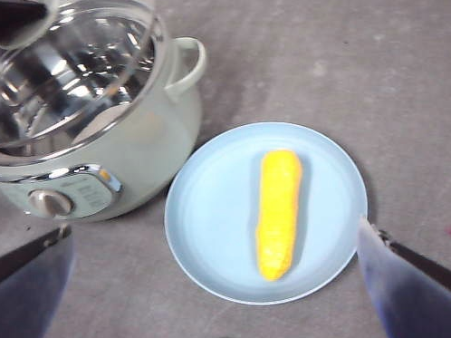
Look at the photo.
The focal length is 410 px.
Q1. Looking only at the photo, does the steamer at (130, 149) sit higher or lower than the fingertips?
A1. The steamer at (130, 149) is higher in the photo.

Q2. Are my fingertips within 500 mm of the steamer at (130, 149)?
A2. Yes.

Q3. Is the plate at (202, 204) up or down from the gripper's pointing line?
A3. The gripper should go down.

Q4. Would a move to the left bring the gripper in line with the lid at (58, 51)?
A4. Yes.

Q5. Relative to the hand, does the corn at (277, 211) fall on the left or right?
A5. That's right.

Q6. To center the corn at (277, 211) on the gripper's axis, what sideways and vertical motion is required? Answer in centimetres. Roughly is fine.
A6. You'd move 5 cm right and 11 cm down.

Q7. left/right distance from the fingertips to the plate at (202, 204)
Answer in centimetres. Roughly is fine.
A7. From here, 2 cm left.

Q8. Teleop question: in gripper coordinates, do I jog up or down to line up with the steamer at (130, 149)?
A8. It's down in the gripper's frame.

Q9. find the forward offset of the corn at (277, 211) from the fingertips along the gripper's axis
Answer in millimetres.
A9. I'd say 219 mm.

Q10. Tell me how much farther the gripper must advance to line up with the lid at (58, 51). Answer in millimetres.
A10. Roughly 396 mm ahead of the tips.

